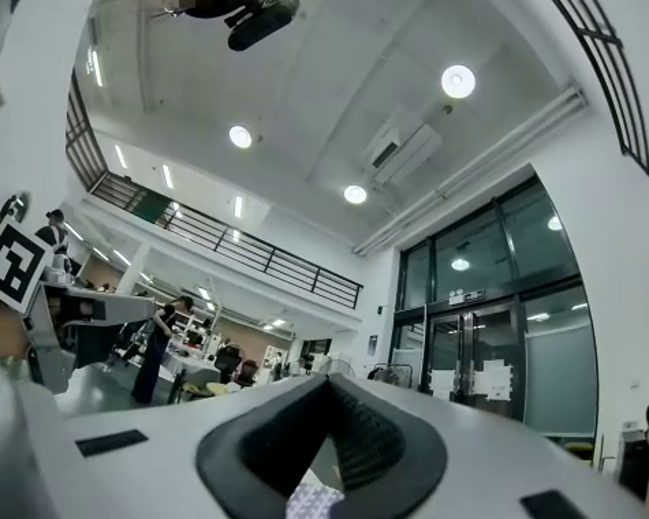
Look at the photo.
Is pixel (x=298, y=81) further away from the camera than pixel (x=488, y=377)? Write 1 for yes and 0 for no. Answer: 1
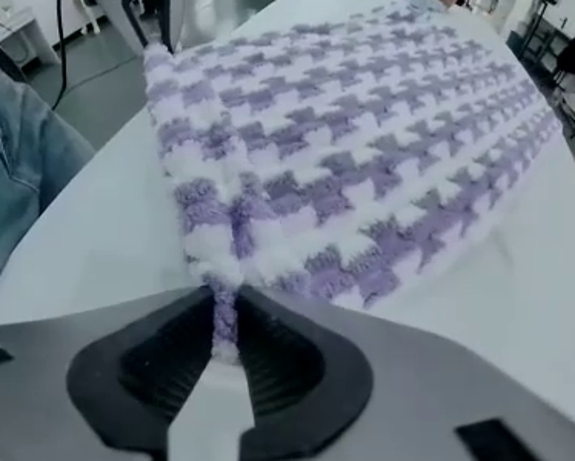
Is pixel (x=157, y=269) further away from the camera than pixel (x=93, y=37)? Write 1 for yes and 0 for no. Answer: 0
